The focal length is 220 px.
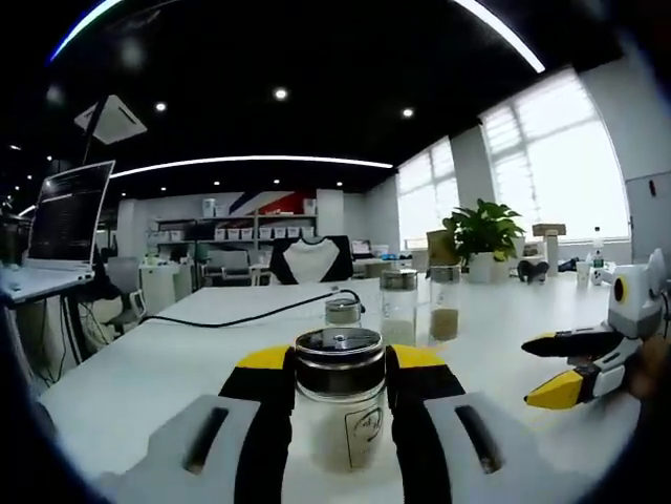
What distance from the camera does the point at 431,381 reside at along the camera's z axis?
66 millimetres

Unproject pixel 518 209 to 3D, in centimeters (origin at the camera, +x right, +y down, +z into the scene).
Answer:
(198.9, -45.1, 187.7)

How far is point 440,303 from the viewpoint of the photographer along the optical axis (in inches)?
12.55

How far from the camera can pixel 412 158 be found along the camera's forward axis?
3.792 m

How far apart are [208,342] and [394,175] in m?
4.729

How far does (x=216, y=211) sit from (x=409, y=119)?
4.545 metres

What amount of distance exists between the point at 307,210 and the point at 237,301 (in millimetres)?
4648

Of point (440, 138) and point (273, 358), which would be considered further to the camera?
point (440, 138)

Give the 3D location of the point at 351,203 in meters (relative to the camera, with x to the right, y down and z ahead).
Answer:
(0.233, -1.178, 5.536)

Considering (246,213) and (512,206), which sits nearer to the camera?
(512,206)

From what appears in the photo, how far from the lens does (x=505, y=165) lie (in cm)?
195.3

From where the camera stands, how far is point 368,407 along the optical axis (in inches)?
3.28

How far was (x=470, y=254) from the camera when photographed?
0.837 metres

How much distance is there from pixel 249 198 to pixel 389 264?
12.623ft

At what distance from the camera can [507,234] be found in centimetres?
75.1

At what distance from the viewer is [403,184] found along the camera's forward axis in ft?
13.787

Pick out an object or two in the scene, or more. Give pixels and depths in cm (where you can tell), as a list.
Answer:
- white table [190, 358]: 23.8 cm
- potted plant [482, 237]: 80.5 cm
- glass seasoning bottle [338, 420]
- black cable [242, 320]
- laptop [69, 215]

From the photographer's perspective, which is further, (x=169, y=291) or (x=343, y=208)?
(x=343, y=208)
